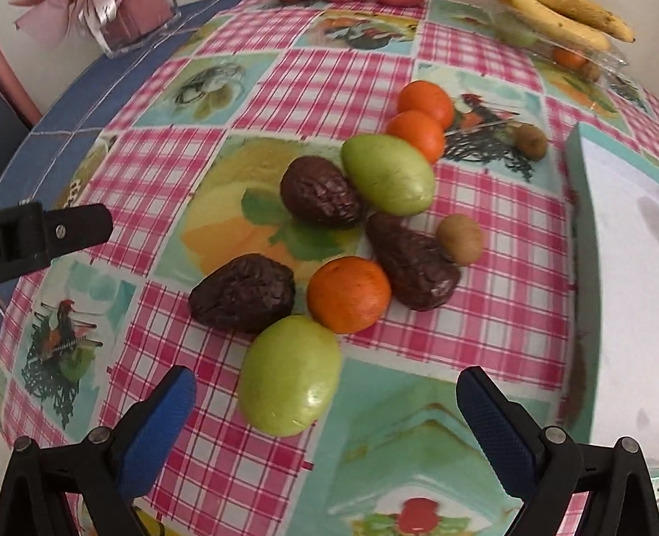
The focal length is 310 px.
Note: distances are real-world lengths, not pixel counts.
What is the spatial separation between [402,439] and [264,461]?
2.57 inches

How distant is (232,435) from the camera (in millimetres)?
131

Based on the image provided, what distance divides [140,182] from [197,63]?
17.5cm

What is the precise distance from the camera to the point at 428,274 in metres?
0.127

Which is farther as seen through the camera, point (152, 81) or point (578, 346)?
point (152, 81)

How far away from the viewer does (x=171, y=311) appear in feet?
0.527

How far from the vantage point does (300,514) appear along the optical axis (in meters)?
0.112

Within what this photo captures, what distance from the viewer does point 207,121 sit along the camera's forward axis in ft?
0.728

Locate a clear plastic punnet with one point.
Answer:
(575,56)

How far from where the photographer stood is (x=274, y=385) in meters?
0.109

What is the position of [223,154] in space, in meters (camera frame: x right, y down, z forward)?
(-0.075, -0.081, 0.204)

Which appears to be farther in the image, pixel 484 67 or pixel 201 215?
pixel 484 67

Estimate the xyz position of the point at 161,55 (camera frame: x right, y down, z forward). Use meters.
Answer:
(-0.223, -0.289, 0.304)

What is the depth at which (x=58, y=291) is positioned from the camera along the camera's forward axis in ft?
0.573

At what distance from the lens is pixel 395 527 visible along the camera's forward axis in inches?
4.19

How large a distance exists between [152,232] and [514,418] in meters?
0.214

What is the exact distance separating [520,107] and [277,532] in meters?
0.335

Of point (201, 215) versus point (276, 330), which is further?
point (201, 215)
